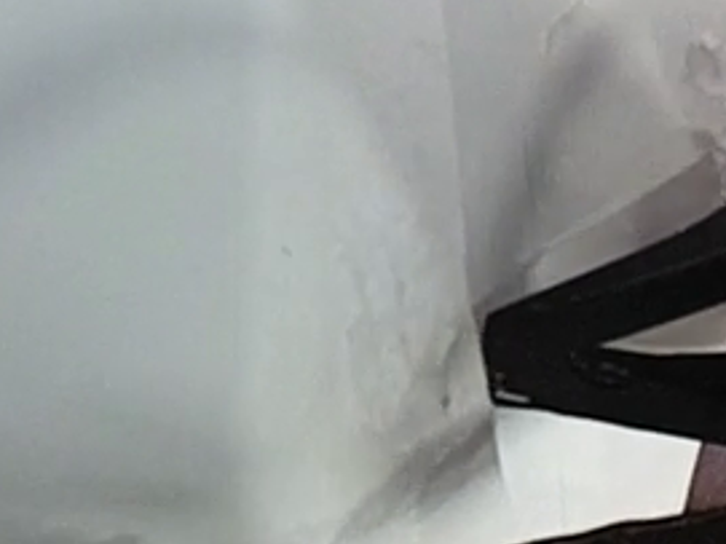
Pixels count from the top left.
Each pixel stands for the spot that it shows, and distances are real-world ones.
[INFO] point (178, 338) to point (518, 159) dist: 7cm
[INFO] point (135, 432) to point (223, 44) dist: 4cm
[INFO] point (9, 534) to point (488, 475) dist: 9cm
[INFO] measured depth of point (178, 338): 10cm
